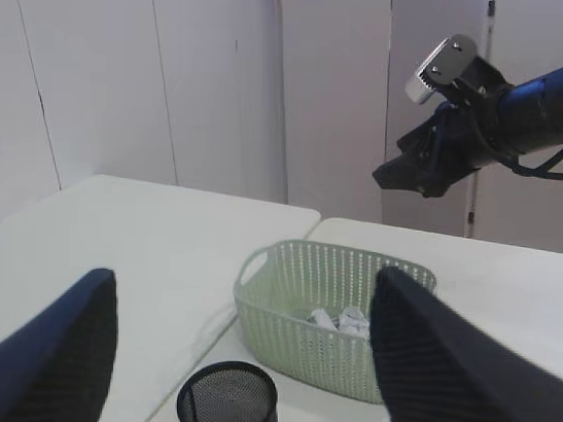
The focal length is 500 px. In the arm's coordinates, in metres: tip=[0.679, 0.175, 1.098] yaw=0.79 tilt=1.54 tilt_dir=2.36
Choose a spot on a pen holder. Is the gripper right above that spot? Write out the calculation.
Pen holder: pixel (226, 403)
Where the gripper would land: below the picture
Offset right in the picture: about -0.030 m
Offset up in the picture: about 0.246 m
Picture right, in the arm's axes = (cos(yaw), sin(yaw)) = (cos(0.79), sin(0.79)) = (0.704, 0.710)
Picture up, in the arm's axes = (-sin(yaw), cos(yaw)) = (-0.710, 0.704)
Move = offset right * picture right + offset up * picture up = -0.030 * (0.704, 0.710) + 0.246 * (-0.710, 0.704) = (-0.196, 0.152) m
Goal = tip + move = (0.679, 0.175) + (-0.196, 0.152) = (0.483, 0.327) m
Distance to move = sqrt((-0.196)^2 + 0.152^2) = 0.248 m
Lined up (within 0.02 m)? 0.248 >= 0.02, so no
